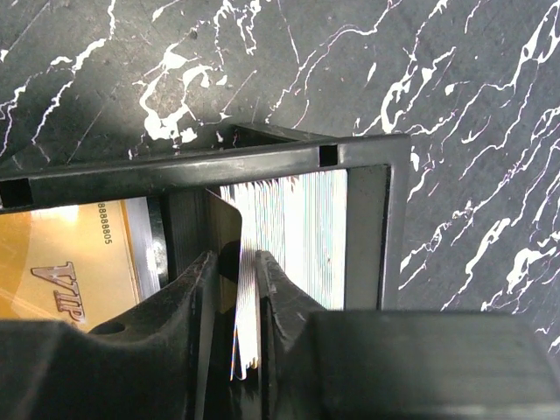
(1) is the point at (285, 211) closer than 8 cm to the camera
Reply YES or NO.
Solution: NO.
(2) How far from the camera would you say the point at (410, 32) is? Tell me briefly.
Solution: The depth is 21.7 cm.
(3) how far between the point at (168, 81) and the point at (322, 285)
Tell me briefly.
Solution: Around 11.3 cm.
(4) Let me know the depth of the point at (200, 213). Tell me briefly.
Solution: Estimated at 14.9 cm.
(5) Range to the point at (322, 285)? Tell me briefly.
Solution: Looks like 15.9 cm.
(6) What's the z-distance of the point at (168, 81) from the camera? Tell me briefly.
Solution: Around 17.0 cm.
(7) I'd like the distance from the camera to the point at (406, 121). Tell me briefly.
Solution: It's roughly 23.2 cm from the lens.
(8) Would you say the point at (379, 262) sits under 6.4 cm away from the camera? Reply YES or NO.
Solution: NO.
